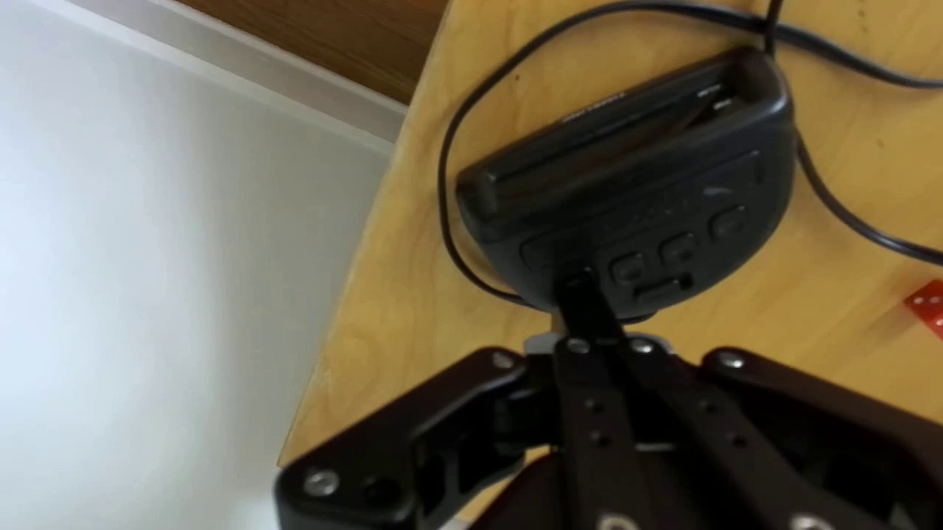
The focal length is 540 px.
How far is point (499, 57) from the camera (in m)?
0.171
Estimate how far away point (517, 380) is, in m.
0.118
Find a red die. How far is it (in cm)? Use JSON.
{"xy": [918, 302], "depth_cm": 21.1}
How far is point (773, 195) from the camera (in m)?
0.156
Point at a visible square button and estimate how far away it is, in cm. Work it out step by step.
Position in the image: (679, 249)
Edges: (660, 256), (697, 244)
Apparent size = √((697 - 660)² + (256 - 244)²) = 39 px
True size ≈ 1.1 cm
Distance from the camera = focal length · true size / apparent size = 540 · 1.1 / 39 = 15.2 cm
